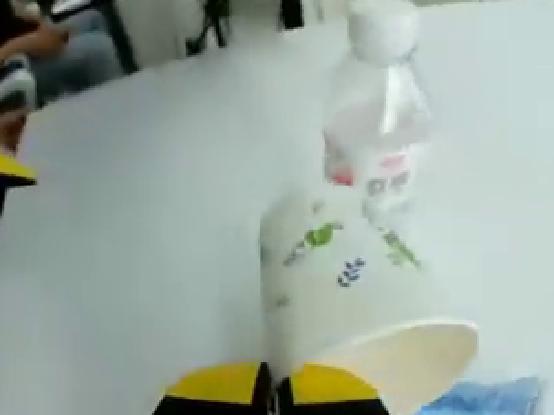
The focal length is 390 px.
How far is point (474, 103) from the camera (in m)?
0.37
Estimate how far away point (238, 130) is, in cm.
38.2
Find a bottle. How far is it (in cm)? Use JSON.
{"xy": [377, 134], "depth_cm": 17.9}
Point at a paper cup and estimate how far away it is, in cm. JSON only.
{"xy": [351, 298], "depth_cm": 9.7}
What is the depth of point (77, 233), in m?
0.32
